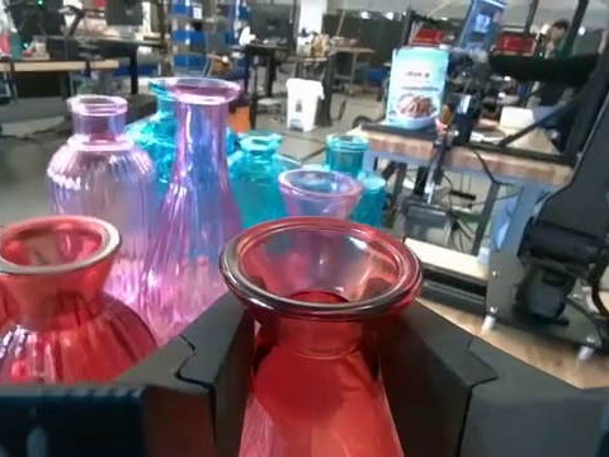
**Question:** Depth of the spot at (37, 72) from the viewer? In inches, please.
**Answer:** 119.4 in

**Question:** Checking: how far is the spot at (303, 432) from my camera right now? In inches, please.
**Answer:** 3.3 in

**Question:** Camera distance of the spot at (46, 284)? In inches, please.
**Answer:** 3.9 in

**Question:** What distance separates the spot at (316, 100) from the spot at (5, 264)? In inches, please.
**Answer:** 199.3 in

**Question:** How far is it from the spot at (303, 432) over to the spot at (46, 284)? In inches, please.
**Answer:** 2.8 in

